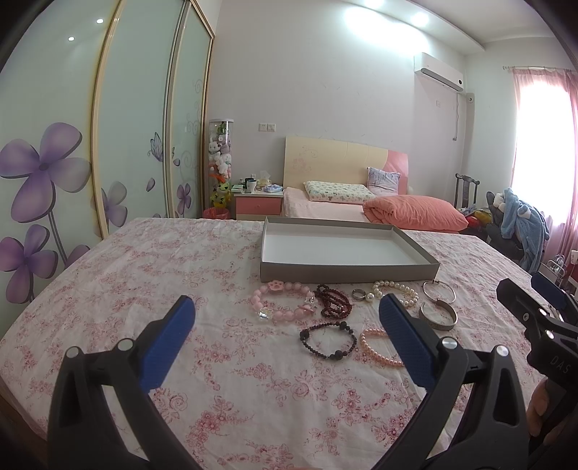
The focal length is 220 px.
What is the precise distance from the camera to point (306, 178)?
229.2cm

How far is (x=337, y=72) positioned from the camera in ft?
6.333

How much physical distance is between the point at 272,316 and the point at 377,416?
17.2 centimetres

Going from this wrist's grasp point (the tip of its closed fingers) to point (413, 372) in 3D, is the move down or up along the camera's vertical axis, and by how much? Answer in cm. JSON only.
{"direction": "down", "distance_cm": 1.9}

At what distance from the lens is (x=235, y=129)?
2112 mm

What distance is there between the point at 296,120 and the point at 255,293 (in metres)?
2.256

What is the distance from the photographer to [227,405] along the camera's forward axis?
0.479ft

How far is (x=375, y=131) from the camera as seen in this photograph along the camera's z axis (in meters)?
2.217

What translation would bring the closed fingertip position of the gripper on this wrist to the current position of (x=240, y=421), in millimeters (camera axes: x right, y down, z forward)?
(-39, 119, 2)

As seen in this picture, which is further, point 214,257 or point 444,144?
point 444,144

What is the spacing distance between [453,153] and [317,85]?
2.125m

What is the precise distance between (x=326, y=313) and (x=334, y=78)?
2.530 meters

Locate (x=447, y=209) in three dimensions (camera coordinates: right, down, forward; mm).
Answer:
(1137, -188, 1280)

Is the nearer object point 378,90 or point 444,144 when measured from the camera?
point 378,90

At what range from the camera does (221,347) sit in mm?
208

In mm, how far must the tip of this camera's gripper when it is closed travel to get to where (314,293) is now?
182

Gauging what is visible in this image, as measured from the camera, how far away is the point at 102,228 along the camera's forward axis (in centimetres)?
69.8

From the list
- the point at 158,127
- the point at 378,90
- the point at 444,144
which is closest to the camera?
the point at 158,127

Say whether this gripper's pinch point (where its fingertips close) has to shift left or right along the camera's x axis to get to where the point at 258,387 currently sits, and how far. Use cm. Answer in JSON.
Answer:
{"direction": "left", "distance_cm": 2.7}

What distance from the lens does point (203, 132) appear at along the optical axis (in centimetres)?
203.8

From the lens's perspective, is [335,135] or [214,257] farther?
[335,135]

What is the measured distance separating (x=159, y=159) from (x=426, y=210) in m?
1.844

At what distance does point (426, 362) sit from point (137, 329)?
28.0cm

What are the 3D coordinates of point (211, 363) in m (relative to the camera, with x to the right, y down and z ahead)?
(-0.077, 0.128, 0.187)

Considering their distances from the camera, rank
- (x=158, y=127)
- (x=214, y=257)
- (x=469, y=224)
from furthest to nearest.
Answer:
(x=469, y=224), (x=158, y=127), (x=214, y=257)

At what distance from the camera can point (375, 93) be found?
6.683ft

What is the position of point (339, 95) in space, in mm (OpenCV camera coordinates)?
(563, -1534, 2043)
